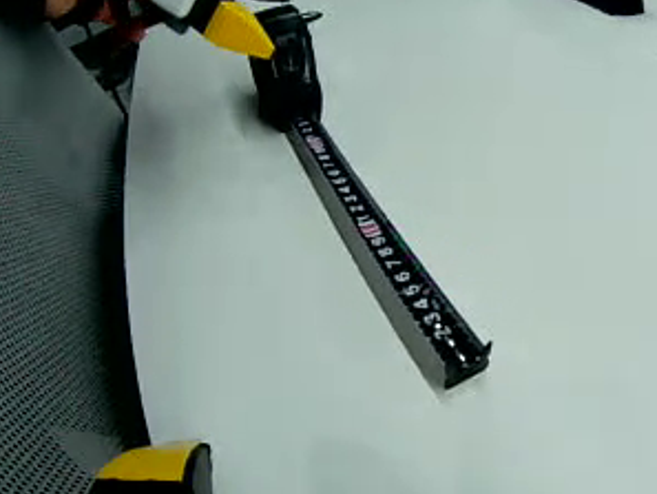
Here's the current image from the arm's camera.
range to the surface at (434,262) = 0.258 m.
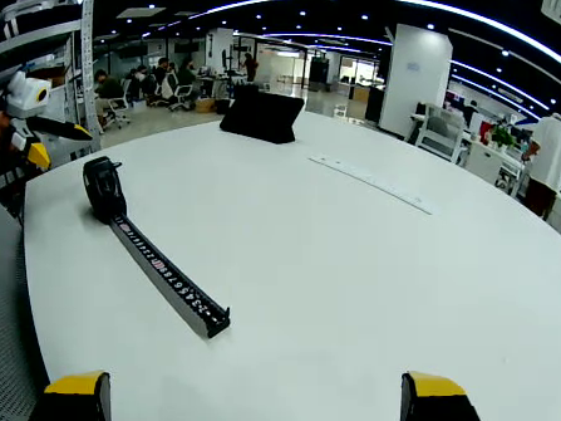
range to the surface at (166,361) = 0.171 m.
